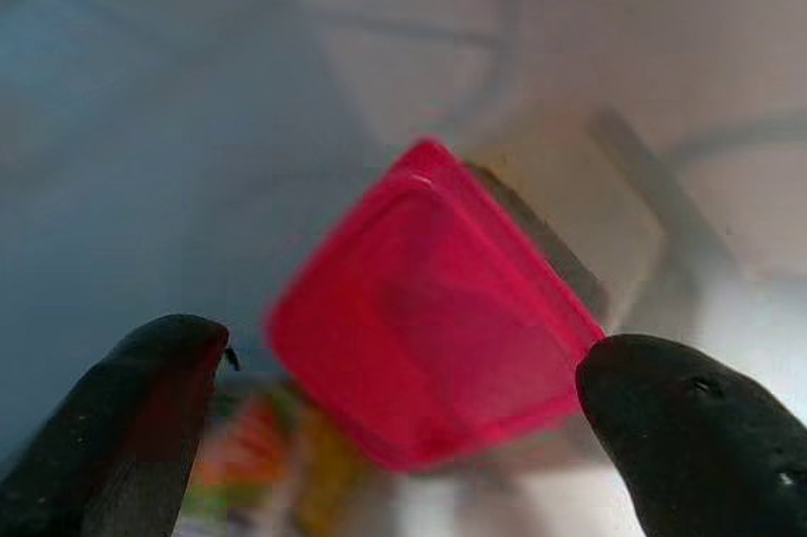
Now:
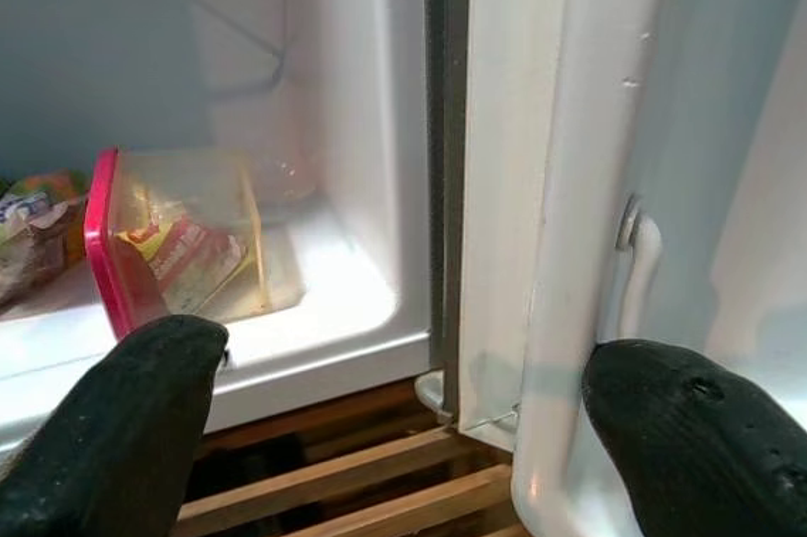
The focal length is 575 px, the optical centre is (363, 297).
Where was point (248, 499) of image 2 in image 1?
out of view
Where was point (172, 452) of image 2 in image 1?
on the gripper
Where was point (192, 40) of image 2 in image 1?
[360, 124]
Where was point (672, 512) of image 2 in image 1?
on the gripper
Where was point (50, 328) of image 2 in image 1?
out of view
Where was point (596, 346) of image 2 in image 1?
on the gripper
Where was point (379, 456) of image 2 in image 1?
out of view
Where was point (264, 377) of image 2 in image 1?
out of view
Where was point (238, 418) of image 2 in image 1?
out of view
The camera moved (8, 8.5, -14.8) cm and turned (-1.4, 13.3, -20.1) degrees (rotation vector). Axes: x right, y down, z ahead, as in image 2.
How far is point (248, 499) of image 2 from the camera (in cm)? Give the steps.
Match in image 1: out of view, so can't triangulate
Depth ≈ 22.3 cm
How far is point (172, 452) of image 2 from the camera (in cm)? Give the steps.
Match in image 1: it moves with the camera, so can't triangulate
Depth ≈ 7.7 cm
